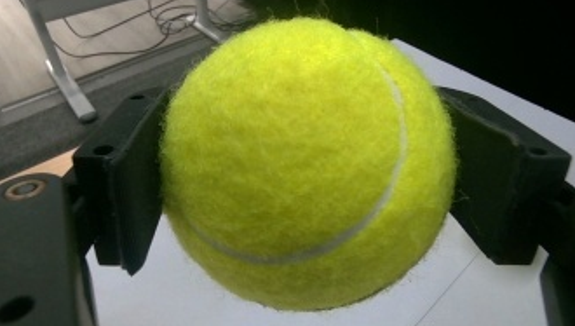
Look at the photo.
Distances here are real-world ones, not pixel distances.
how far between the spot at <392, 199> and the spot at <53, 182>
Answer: 2.6 inches
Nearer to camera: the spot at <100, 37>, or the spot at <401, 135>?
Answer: The spot at <401, 135>
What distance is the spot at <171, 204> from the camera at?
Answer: 3.6 inches
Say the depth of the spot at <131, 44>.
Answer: 74.4 inches
